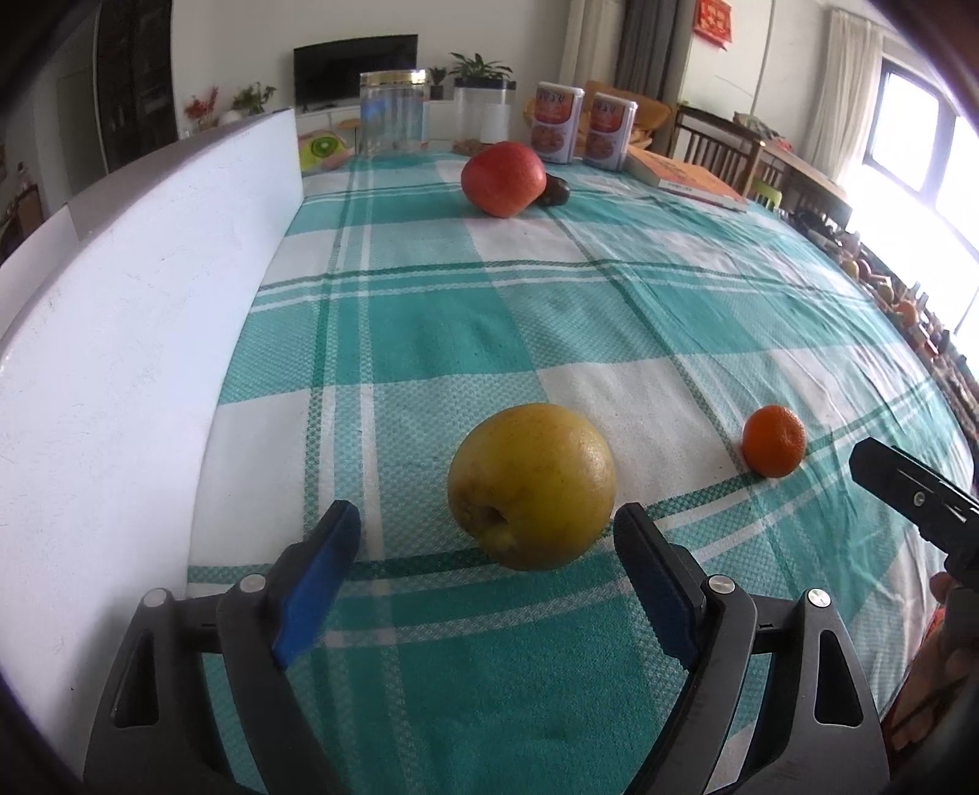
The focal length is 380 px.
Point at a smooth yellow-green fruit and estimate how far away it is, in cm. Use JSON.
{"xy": [532, 476], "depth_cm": 9.0}
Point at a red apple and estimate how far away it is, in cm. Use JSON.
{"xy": [505, 178], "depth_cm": 24.6}
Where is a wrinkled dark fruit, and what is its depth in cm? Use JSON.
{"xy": [555, 194], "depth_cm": 29.8}
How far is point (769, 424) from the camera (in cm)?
13.5
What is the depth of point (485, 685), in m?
0.089
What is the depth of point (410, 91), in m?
0.336
